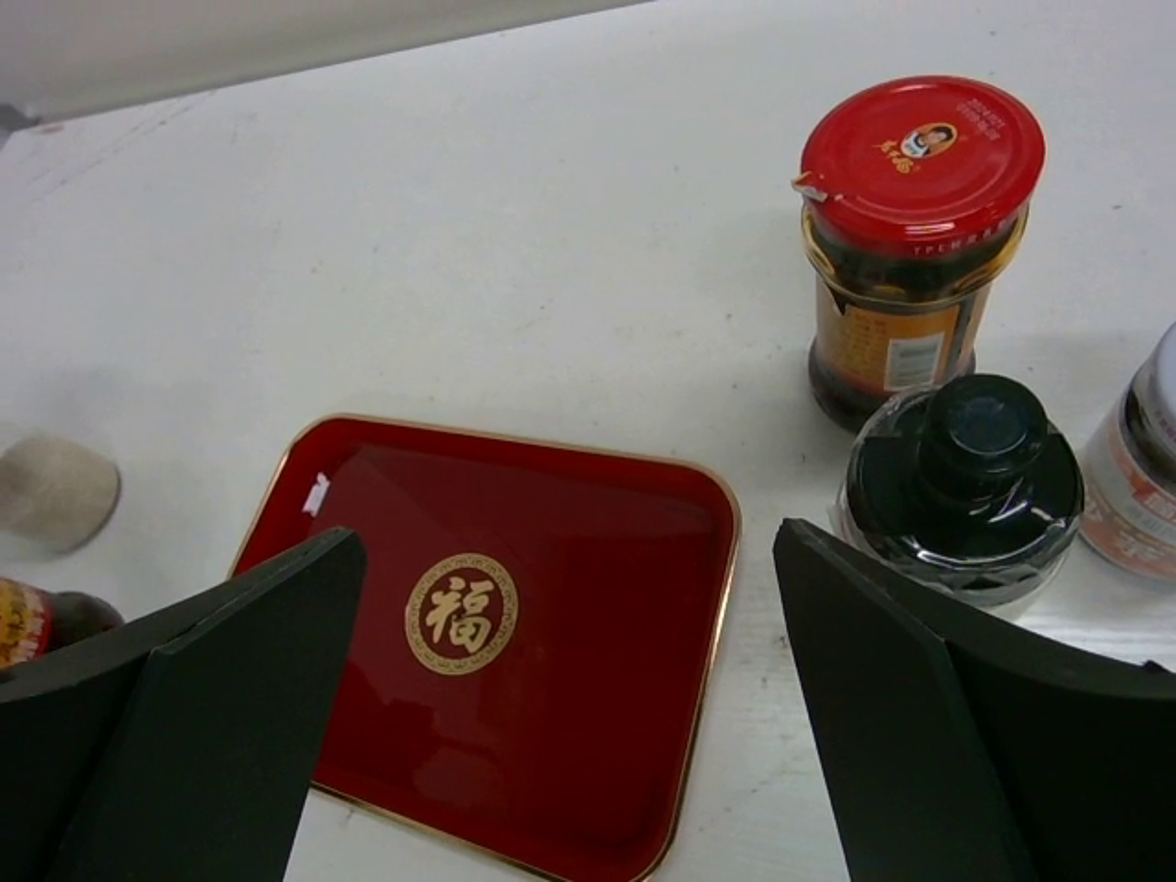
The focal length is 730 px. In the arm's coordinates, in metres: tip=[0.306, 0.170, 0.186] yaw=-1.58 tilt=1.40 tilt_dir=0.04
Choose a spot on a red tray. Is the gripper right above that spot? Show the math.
Red tray: at (520, 699)
Spot straight below the gripper: (697, 687)
Error right in the image ≈ -0.076 m
Error up in the image ≈ 0.002 m
Image right, in the arm's axes = (cos(yaw), sin(yaw)) = (cos(-1.58), sin(-1.58)) = (-0.009, -1.000)
Image up, in the arm's axes = (-sin(yaw), cos(yaw)) = (1.000, -0.009)
Move = error right × image right + error up × image up = -0.076 × (-0.009, -1.000) + 0.002 × (1.000, -0.009) = (0.003, 0.076) m
New position = tip + move = (0.306, 0.170) + (0.003, 0.076) = (0.309, 0.246) m
Length of the move = √(0.003² + 0.076²) = 0.076 m
Lined up (within 0.02 m)? 0.076 ≥ 0.02, so no
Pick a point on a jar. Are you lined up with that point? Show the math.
Jar: at (921, 169)
Spot straight below the gripper: (697, 687)
Error right in the image ≈ 0.096 m
Error up in the image ≈ 0.111 m
Image right, in the arm's axes = (cos(yaw), sin(yaw)) = (cos(-1.58), sin(-1.58)) = (-0.009, -1.000)
Image up, in the arm's axes = (-sin(yaw), cos(yaw)) = (1.000, -0.009)
Move = error right × image right + error up × image up = 0.096 × (-0.009, -1.000) + 0.111 × (1.000, -0.009) = (0.110, -0.097) m
New position = tip + move = (0.306, 0.170) + (0.110, -0.097) = (0.416, 0.073) m
Length of the move = √(0.110² + (-0.097)²) = 0.147 m
Lined up (within 0.02 m)? 0.147 ≥ 0.02, so no
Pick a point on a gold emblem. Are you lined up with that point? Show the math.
Gold emblem: at (463, 605)
Spot straight below the gripper: (697, 687)
Error right in the image ≈ -0.104 m
Error up in the image ≈ 0.045 m
Image right, in the arm's axes = (cos(yaw), sin(yaw)) = (cos(-1.58), sin(-1.58)) = (-0.009, -1.000)
Image up, in the arm's axes = (-sin(yaw), cos(yaw)) = (1.000, -0.009)
Move = error right × image right + error up × image up = -0.104 × (-0.009, -1.000) + 0.045 × (1.000, -0.009) = (0.046, 0.104) m
New position = tip + move = (0.306, 0.170) + (0.046, 0.104) = (0.352, 0.274) m
Length of the move = √(0.046² + 0.104²) = 0.114 m
Lined up (within 0.02 m)? 0.114 ≥ 0.02, so no
